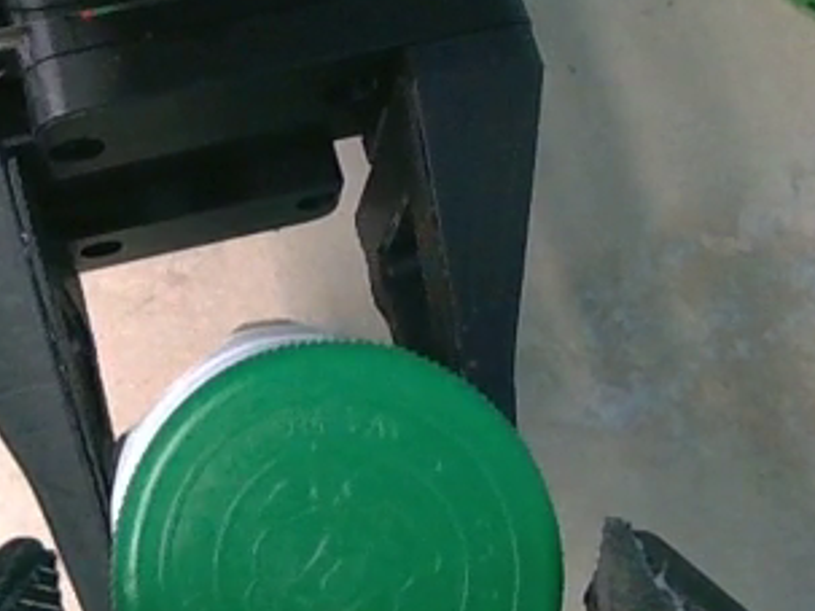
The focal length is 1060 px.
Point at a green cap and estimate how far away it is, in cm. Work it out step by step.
Location: (340, 558)
Edges: (114, 576), (560, 576)
Apparent span = 560 − 114 = 446 px
Physical span ≈ 3.9 cm
Distance from the camera = focal length × physical span ÷ apparent span = 1060 × 3.9 ÷ 446 = 9.3 cm
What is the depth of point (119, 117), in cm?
14.3
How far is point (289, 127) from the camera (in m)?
0.16
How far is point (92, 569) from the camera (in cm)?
13.8
